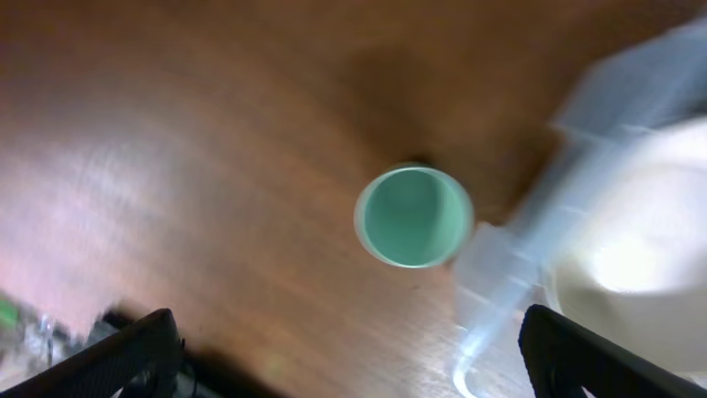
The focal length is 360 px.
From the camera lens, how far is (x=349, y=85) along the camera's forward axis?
1.032 ft

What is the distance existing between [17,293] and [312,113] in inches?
16.12

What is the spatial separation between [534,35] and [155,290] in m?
0.447

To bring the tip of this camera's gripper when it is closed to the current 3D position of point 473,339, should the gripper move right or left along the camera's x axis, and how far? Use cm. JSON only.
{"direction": "right", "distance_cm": 7.5}

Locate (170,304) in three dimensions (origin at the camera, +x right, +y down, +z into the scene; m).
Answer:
(-0.205, 0.116, 0.396)

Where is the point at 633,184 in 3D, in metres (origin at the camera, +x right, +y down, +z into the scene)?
(0.225, -0.013, 0.287)

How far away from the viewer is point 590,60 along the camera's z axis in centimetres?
29.1

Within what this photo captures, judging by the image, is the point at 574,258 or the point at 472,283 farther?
the point at 472,283

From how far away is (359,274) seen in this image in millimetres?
363

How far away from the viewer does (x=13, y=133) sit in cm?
35.9

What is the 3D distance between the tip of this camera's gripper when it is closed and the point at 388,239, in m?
0.188

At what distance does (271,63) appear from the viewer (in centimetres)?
31.6

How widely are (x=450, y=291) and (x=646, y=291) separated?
168 mm

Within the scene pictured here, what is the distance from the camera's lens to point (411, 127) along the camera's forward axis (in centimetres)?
31.9

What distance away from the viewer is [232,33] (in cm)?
31.3

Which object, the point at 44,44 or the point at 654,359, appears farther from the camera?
the point at 44,44

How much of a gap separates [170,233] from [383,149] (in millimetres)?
237

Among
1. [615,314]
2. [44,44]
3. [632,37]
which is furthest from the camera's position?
[44,44]

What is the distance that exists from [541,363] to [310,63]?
0.289 meters

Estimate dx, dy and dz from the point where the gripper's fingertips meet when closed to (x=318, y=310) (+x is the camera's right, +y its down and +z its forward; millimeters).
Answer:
(-38, 83, 283)

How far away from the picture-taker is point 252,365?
40.6cm

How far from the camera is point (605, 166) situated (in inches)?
10.74

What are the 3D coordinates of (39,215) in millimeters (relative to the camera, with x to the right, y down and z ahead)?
(-340, 16, 382)

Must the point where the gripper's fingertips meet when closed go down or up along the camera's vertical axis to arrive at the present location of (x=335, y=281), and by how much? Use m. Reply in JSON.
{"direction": "down", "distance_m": 0.050}

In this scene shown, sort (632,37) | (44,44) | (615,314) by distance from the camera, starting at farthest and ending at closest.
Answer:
(44,44) > (615,314) > (632,37)

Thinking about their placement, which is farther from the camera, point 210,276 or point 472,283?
point 210,276

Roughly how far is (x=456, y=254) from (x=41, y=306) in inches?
18.69
